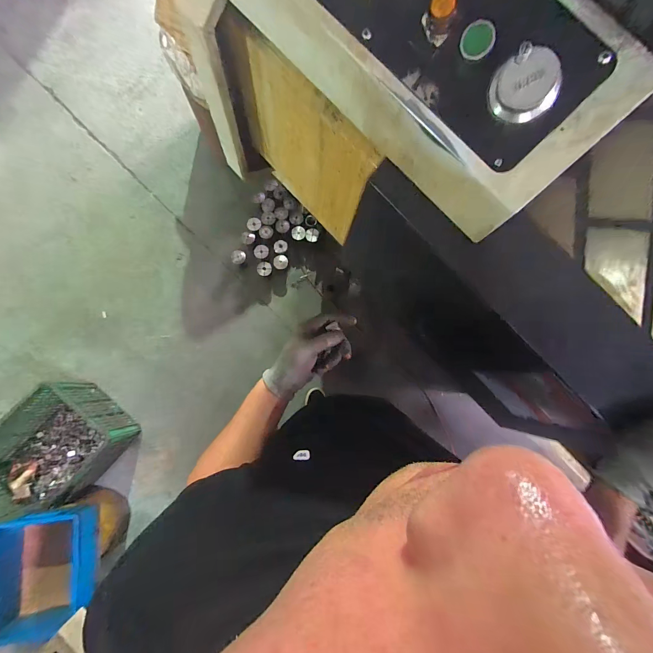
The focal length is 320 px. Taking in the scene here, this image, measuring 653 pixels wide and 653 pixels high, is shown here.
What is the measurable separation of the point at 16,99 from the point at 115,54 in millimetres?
565

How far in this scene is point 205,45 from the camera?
1.529 ft

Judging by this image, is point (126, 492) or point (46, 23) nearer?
point (126, 492)

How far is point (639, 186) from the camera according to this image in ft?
1.163

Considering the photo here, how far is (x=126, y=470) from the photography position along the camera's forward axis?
56.52 inches

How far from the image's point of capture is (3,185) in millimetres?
1604

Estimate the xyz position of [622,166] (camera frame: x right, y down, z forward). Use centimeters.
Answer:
(34.0, -18.4, 36.3)

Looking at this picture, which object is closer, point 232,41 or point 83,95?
point 232,41

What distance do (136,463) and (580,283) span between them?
1.753 metres

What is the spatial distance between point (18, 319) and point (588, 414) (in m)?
2.140

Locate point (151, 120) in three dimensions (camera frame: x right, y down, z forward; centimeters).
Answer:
(-94.5, -111.5, 170.6)

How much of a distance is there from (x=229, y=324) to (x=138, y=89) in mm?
1391

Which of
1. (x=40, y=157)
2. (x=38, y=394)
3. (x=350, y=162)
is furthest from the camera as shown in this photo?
(x=40, y=157)

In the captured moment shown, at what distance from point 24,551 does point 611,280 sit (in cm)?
175.4

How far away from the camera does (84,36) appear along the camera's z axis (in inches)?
68.04

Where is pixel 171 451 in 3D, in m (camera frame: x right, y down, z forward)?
(-0.732, 0.588, 1.490)

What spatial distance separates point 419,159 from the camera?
1.194 feet

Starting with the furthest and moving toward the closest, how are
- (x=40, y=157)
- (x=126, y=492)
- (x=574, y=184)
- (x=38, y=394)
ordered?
(x=40, y=157) > (x=126, y=492) > (x=38, y=394) > (x=574, y=184)

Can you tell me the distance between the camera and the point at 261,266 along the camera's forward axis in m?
1.514

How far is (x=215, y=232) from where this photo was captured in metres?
1.559

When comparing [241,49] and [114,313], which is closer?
[241,49]

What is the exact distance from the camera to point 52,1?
1.698 m

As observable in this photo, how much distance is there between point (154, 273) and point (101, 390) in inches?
23.65
